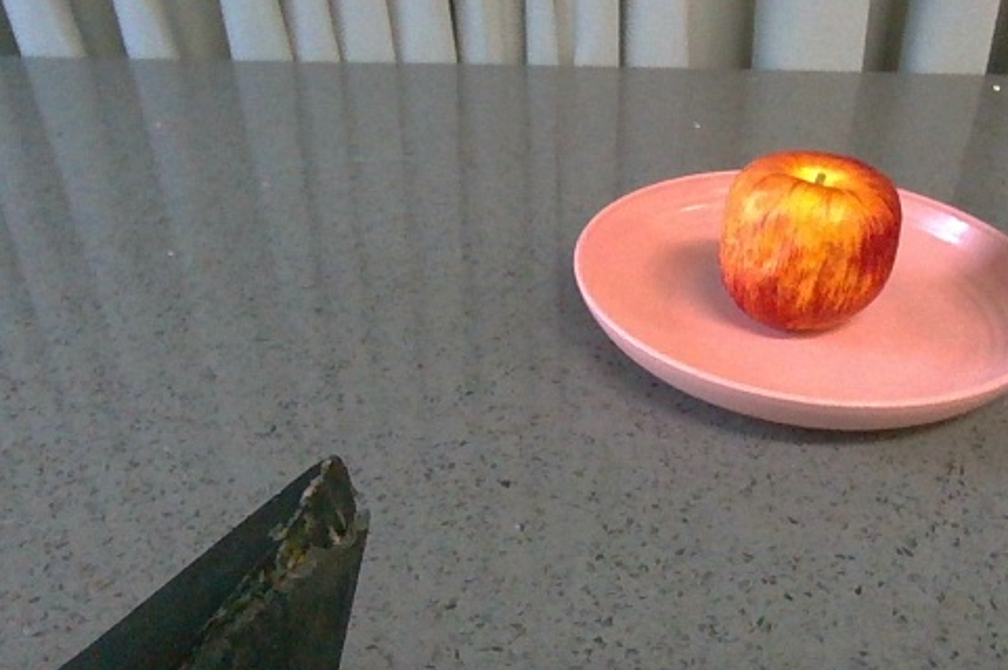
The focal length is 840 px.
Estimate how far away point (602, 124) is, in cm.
59.4
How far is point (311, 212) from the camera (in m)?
0.45
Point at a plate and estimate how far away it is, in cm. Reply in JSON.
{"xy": [962, 323], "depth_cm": 35.0}
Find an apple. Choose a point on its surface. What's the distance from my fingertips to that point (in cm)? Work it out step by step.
Where the fingertips would meet: at (688, 468), depth ~ 10.2 cm
Apple: at (809, 243), depth ~ 30.5 cm
Ahead = object depth - fingertip depth = 30.5 - 10.2 = 20.3 cm
Right of the fingertips ~ 6.2 cm
Down from the fingertips ~ -3.9 cm
Straight-line distance = sqrt(ahead**2 + right**2 + down**2) = sqrt(20.3**2 + 6.2**2 + (-3.9)**2) = 21.6 cm
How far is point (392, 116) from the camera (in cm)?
59.9
